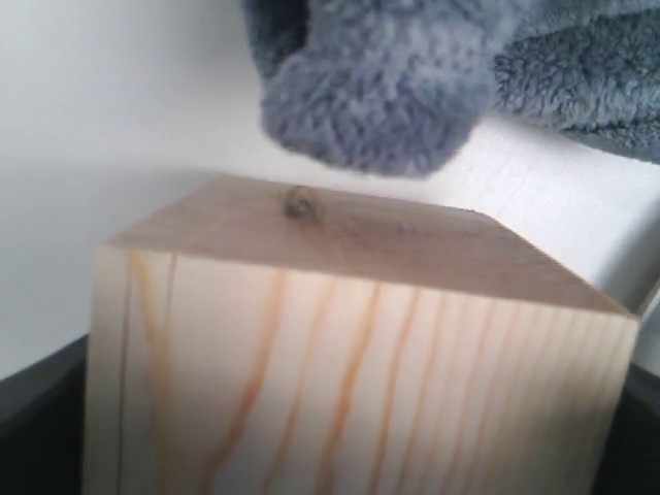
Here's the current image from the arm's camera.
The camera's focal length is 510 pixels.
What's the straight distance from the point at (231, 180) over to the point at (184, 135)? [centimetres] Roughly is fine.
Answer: Best guess: 3 cm.
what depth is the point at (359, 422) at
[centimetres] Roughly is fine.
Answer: The depth is 7 cm.
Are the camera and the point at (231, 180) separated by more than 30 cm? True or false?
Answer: false
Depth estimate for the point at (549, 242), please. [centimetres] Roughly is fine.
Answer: 17 cm, roughly.
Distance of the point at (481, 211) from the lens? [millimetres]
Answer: Its depth is about 169 mm.
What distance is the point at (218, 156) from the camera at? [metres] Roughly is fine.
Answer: Roughly 0.16 m from the viewpoint.
